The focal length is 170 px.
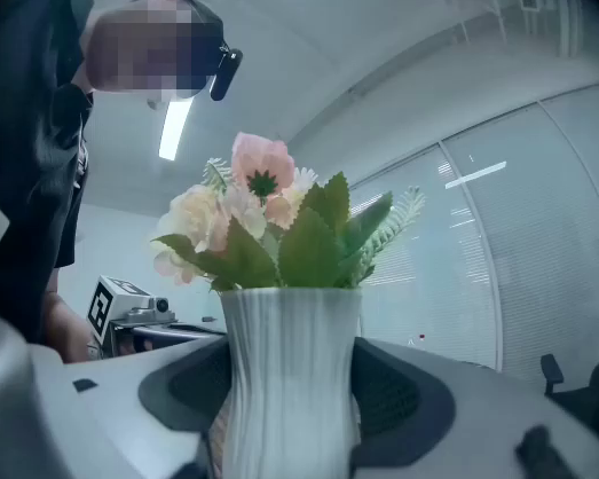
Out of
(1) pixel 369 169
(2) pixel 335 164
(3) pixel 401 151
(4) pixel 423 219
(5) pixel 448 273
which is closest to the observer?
(5) pixel 448 273

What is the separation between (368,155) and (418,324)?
5.587 feet

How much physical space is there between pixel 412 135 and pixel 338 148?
909 millimetres

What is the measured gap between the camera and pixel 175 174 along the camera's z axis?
8.292 feet

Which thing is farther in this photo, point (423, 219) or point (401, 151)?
point (401, 151)

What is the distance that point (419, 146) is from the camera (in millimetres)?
1358

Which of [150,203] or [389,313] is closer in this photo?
[389,313]

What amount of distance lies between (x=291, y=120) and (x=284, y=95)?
0.367m

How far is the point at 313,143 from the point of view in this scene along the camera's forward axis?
8.010 feet

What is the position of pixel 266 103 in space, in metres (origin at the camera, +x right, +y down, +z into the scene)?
(-0.385, -1.689, 1.836)

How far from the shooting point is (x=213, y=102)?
1671mm

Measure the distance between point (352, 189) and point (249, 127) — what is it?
1619 mm

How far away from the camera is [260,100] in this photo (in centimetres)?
178.4

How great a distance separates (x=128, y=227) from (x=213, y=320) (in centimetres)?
200.7

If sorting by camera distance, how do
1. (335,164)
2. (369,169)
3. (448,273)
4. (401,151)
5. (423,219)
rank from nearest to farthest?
(448,273) → (423,219) → (401,151) → (369,169) → (335,164)

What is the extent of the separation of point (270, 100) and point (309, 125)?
69.3 cm

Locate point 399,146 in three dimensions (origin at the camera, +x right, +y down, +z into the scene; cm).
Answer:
(99.3, -93.6, 150.9)

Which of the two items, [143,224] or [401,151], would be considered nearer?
[401,151]

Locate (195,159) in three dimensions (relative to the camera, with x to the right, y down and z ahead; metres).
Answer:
(-1.649, -1.311, 2.396)

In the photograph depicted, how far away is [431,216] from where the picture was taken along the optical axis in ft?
4.041

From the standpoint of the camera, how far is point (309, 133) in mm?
2430

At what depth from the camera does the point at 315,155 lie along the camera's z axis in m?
2.360

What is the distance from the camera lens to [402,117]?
1.504 meters
